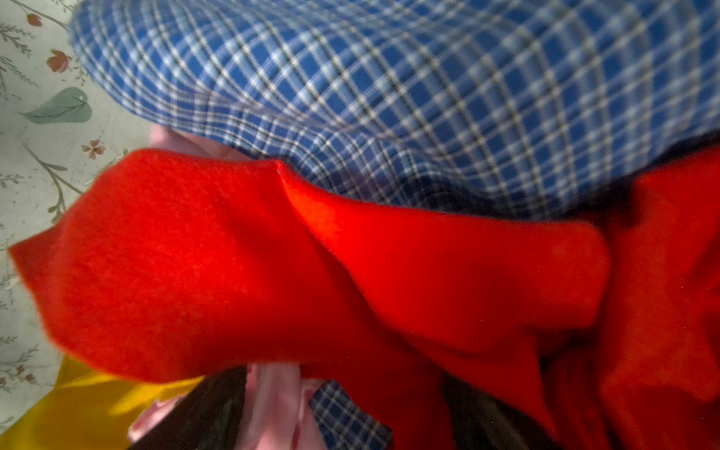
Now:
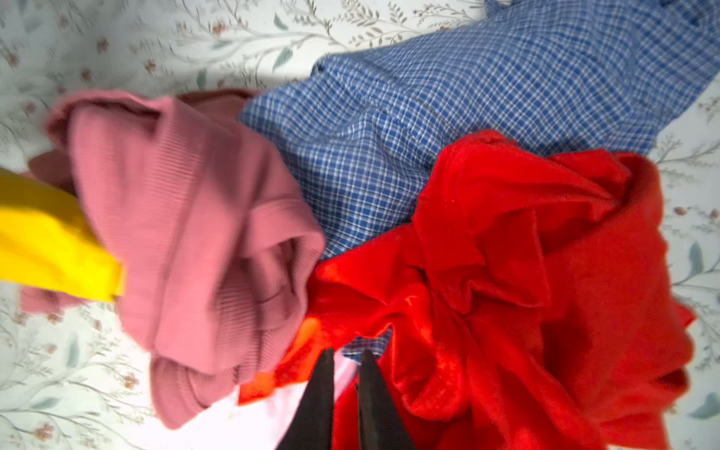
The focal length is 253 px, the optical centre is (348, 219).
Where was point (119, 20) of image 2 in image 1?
out of view
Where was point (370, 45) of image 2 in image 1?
out of view
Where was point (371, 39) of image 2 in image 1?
out of view
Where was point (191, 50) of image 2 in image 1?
out of view
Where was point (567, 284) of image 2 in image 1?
out of view
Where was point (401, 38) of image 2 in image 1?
out of view
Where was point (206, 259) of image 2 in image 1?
out of view
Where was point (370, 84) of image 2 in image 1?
out of view
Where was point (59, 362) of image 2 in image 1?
out of view
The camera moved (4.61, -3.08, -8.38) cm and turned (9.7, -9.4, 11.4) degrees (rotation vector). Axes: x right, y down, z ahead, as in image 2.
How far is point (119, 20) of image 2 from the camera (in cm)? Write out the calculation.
Match in image 1: out of view, so can't triangulate
Depth by eye ≈ 31.0 cm
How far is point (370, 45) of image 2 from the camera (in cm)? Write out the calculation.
Match in image 1: out of view, so can't triangulate
Depth by eye ≈ 27.9 cm
